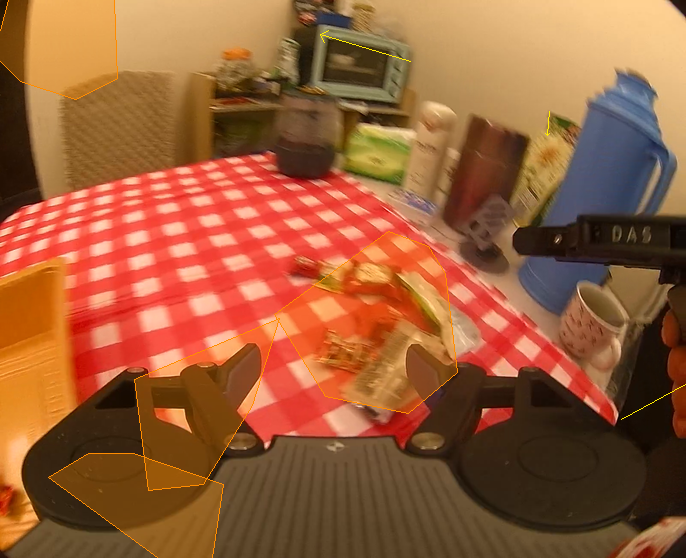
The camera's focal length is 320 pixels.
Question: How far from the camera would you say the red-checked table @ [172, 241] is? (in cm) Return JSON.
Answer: {"value_cm": 38.5}

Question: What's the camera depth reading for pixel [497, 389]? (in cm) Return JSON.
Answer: {"value_cm": 8.3}

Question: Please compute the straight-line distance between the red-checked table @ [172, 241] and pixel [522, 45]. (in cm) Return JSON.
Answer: {"value_cm": 119.7}

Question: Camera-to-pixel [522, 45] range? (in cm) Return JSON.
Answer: {"value_cm": 75.2}

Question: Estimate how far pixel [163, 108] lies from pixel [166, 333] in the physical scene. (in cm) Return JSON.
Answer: {"value_cm": 102.7}

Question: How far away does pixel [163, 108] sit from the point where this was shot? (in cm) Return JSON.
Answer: {"value_cm": 92.7}

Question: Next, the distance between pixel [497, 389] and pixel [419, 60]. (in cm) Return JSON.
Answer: {"value_cm": 150.8}

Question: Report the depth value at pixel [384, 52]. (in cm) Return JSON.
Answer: {"value_cm": 114.9}

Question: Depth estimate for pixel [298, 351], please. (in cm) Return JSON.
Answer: {"value_cm": 28.4}

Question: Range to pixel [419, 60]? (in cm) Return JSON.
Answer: {"value_cm": 117.7}

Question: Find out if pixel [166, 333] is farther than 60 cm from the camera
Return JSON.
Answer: {"value": false}

